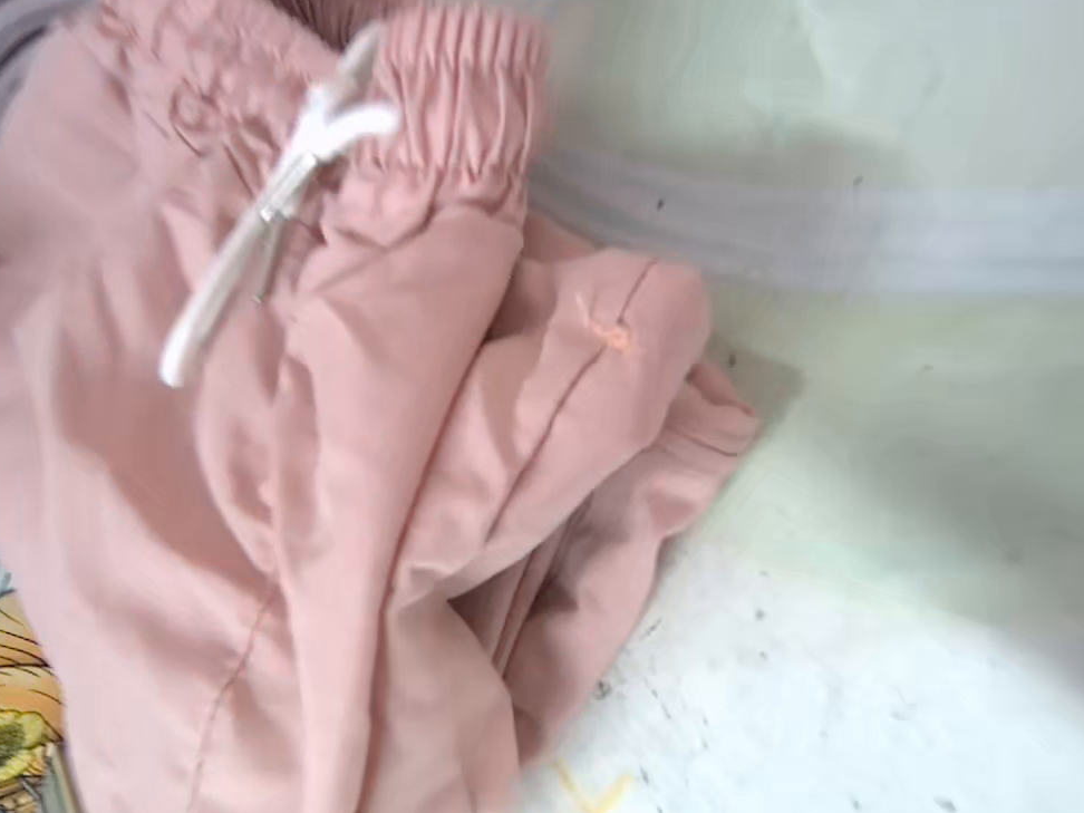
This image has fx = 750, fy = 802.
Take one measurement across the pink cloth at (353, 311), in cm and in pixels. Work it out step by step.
Actual size ≈ 20.4 cm
Opposite edges: (71, 749), (535, 30)
Apparent size = √((535 - 71)² + (749 - 30)²) = 856 px
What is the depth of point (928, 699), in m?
0.134
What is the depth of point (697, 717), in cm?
16.7
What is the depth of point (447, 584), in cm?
14.5
